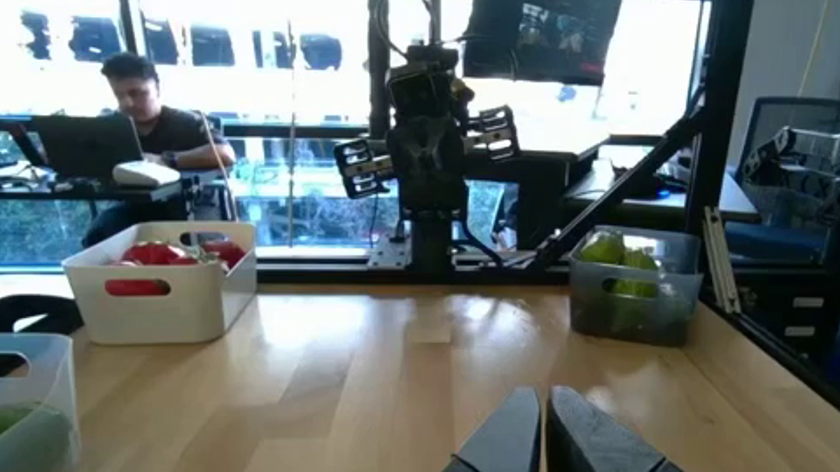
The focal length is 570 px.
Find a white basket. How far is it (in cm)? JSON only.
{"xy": [186, 315], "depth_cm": 55.6}
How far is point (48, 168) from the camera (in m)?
2.243
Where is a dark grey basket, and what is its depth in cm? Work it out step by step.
Position in the image: (646, 320)
Opposite edges: (570, 278), (697, 292)
Size in the image = √((697 - 570)² + (292 - 278)²) = 128 px
Physical size ≈ 13.0 cm
Distance from the camera = focal length · physical size / size in the image = 570 · 13.0 / 128 = 57.9 cm
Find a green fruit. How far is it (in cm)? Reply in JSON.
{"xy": [602, 250], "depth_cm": 65.8}
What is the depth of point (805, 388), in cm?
52.7
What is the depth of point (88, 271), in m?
0.527
